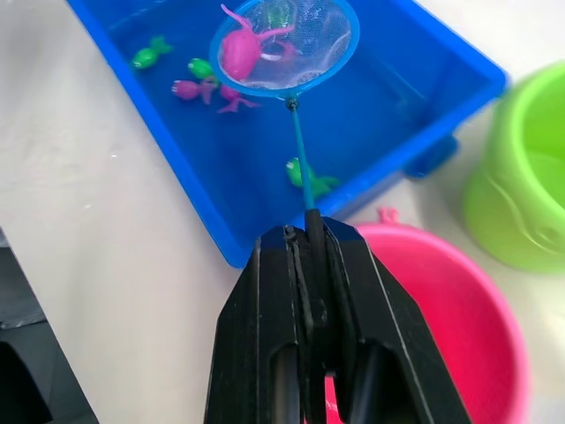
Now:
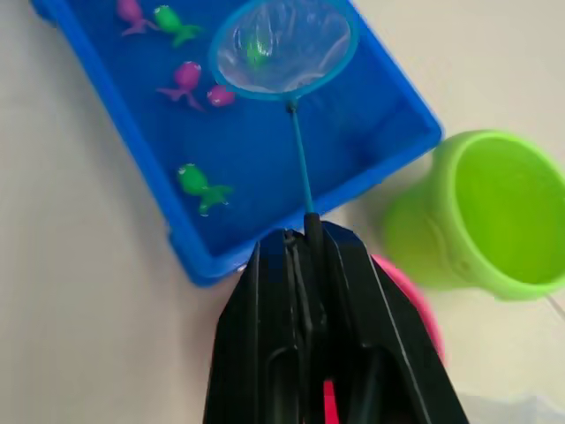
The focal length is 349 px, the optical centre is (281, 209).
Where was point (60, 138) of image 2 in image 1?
[162, 174]
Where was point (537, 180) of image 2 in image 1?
out of view
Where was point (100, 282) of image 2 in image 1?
[199, 292]
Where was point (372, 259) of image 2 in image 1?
on the gripper
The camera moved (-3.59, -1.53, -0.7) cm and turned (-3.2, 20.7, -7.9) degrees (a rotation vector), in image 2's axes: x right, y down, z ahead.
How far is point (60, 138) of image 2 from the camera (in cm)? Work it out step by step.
Match in image 1: (162, 174)
Lens distortion: small
Corrected for the turn = (162, 174) rotated by (3.2, -20.7, 7.9) degrees = (1, 114)
Shift in x = 1 − 60 = -59 px
Pixels from centre = 1 − 281 = -280 px
Depth = (focal length × move right − pixels from centre × move ahead) / shift = (349 × (-3.59) − (-280) × (-0.7)) / (-59) = (-1252.91 − 196) / (-59) = -1448.91 / (-59) = 24.6 cm
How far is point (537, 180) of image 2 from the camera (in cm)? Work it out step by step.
Match in image 1: out of view, so can't triangulate
Estimated depth ≈ 24.5 cm
